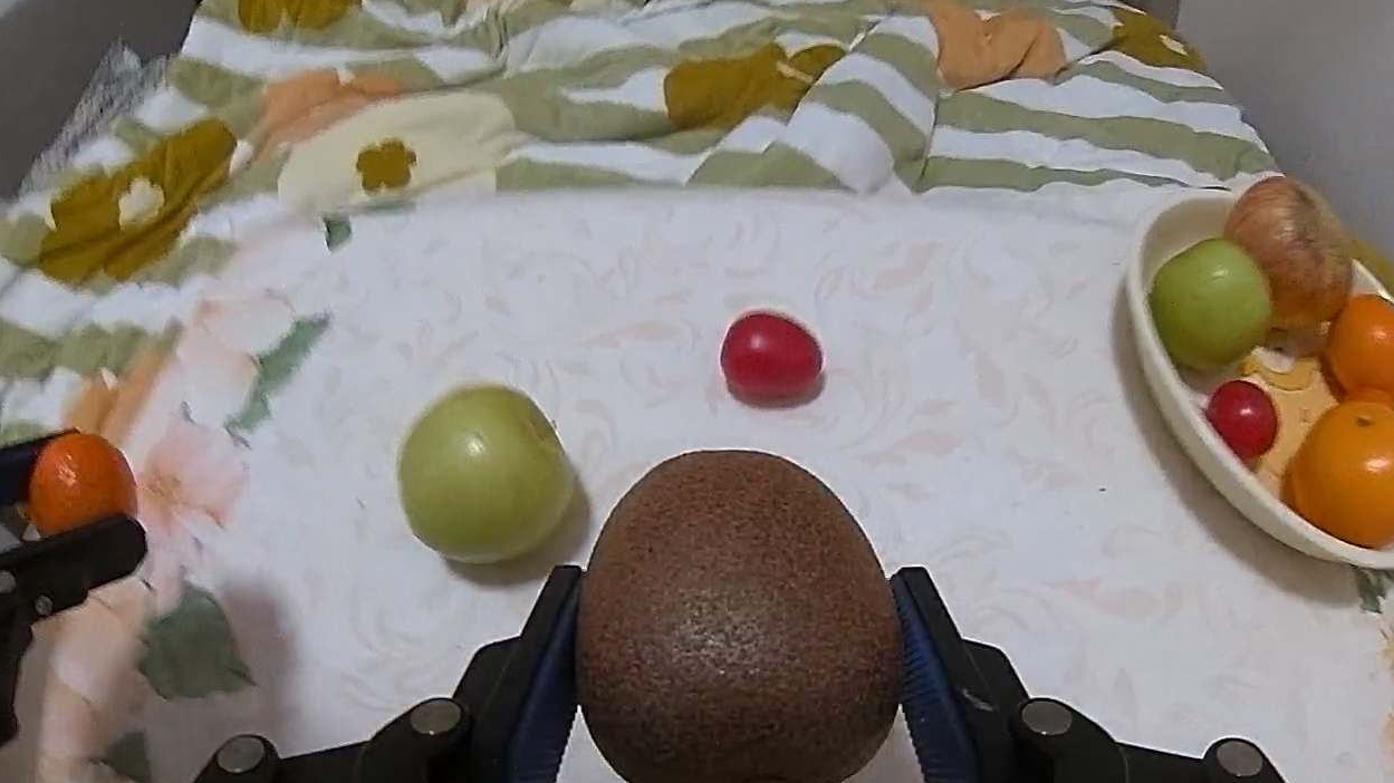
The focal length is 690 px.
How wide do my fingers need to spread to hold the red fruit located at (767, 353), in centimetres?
about 3 centimetres

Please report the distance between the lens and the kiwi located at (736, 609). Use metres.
about 0.09 metres

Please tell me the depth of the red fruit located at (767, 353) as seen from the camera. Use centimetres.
about 23 centimetres

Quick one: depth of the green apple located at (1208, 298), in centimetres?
about 21 centimetres

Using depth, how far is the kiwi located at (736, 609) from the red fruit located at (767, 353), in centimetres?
about 15 centimetres

